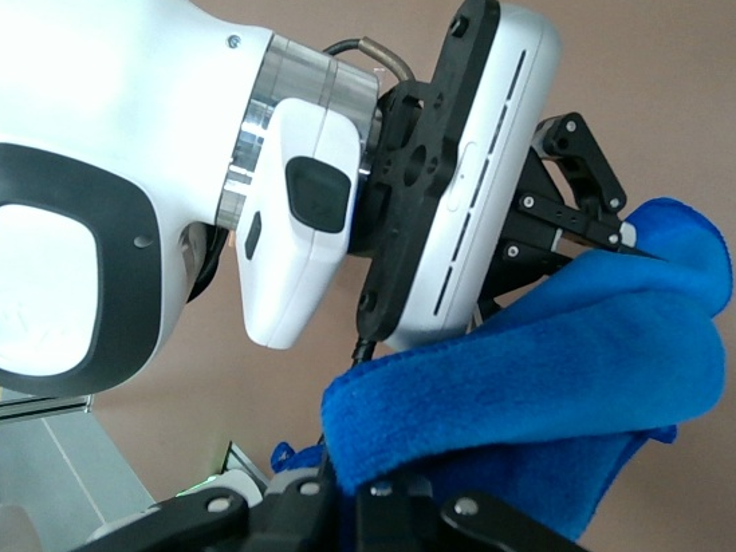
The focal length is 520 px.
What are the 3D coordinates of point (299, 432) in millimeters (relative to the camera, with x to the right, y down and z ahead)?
(-103, 237, 801)

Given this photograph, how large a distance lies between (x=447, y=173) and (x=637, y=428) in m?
0.102

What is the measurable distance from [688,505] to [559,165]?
39.2cm

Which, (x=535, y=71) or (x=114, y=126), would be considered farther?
(x=114, y=126)

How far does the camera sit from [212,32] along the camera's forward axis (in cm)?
20.7

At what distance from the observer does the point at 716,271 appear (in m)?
0.200

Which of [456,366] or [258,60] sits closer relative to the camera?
[456,366]

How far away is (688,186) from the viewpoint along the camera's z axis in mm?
453

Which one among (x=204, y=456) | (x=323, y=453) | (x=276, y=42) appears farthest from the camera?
(x=204, y=456)

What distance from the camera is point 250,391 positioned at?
0.885 m

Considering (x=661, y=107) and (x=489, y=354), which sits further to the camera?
(x=661, y=107)

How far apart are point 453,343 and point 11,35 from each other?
0.580 feet

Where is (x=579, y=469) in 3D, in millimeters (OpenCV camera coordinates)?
(68, 62, 164)

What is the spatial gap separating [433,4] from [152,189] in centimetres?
56.8

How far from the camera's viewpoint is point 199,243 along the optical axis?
222 mm

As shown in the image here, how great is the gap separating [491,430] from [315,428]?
2.181ft

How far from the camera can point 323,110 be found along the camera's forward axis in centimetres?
19.7

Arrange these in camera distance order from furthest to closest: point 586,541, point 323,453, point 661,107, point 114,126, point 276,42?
1. point 586,541
2. point 661,107
3. point 276,42
4. point 114,126
5. point 323,453

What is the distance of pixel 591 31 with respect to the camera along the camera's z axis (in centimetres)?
51.0

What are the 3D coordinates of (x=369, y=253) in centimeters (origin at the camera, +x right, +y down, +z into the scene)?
(0.1, -1.0, 22.2)

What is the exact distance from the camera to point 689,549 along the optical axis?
455 millimetres

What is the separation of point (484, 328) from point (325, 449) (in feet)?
0.289

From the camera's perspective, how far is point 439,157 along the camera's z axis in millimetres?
168
